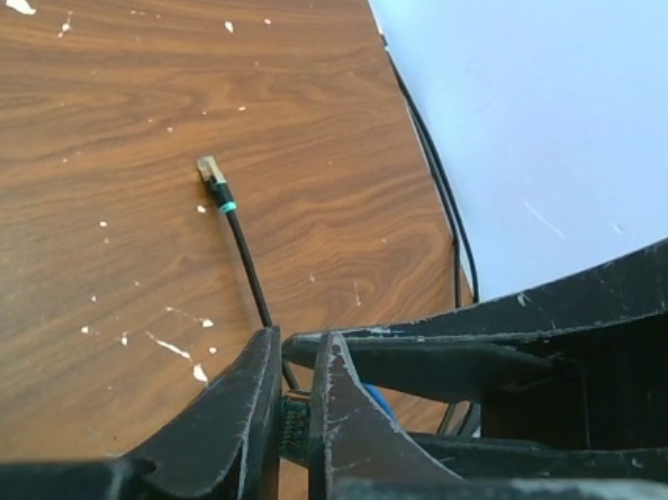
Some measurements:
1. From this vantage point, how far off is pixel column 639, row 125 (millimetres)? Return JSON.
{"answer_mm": 661}
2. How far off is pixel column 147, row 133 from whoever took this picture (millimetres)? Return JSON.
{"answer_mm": 422}
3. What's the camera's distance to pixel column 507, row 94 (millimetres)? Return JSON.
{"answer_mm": 733}
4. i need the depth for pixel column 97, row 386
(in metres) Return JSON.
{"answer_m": 0.349}
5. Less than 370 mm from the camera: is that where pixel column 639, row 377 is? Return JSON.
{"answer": true}
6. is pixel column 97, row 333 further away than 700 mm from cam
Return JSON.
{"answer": false}
